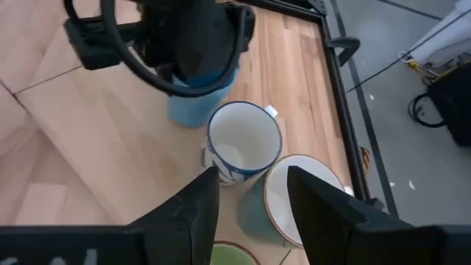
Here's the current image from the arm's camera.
What is the forward (approach-axis) distance from the jaw tips to the green mug at (235, 253)?
a) 4.7in b) 2.7in
b)

Work out whether, in its camera frame, the gripper shifts up or down to point straight at the white-lined teal mug at (280, 196).
a) up b) down
b)

Is the green mug at (235, 253) left or right of the gripper, and by how much? Give it in inches.
0.3in to the left

